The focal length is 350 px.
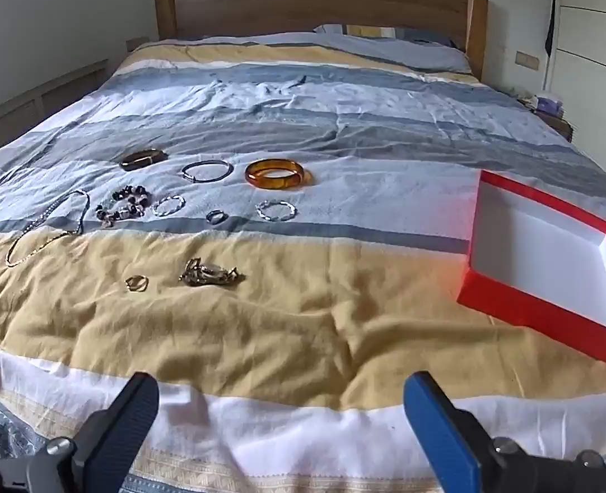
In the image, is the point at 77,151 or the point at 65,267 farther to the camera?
the point at 77,151

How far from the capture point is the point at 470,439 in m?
0.071

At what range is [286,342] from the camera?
23.2 cm

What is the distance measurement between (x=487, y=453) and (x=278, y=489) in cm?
13.3

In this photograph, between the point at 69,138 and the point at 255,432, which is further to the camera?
the point at 69,138

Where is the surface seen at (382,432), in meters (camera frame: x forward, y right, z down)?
(0.181, 0.050, 0.110)

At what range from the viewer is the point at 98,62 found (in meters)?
1.717

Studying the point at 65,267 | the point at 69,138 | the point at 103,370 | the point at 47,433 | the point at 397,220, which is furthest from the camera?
the point at 69,138

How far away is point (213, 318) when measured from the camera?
9.35 inches

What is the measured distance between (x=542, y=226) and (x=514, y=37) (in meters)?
1.923

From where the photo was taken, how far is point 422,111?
752 millimetres

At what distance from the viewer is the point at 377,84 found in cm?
97.2

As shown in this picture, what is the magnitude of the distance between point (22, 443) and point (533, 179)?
2.279 feet

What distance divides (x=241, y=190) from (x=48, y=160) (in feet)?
1.533

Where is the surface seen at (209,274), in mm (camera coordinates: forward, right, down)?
(284, -79, 23)

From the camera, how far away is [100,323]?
0.231 meters

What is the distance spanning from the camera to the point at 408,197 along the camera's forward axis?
40.4cm

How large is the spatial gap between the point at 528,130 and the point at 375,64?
75.3cm

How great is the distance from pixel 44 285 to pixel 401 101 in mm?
846

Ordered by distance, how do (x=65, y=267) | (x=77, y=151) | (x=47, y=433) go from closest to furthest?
(x=47, y=433), (x=65, y=267), (x=77, y=151)

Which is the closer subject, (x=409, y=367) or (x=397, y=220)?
(x=409, y=367)

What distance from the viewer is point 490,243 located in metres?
0.334

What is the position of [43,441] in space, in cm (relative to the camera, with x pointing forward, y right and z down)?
(14.2, -16.1, 11.7)
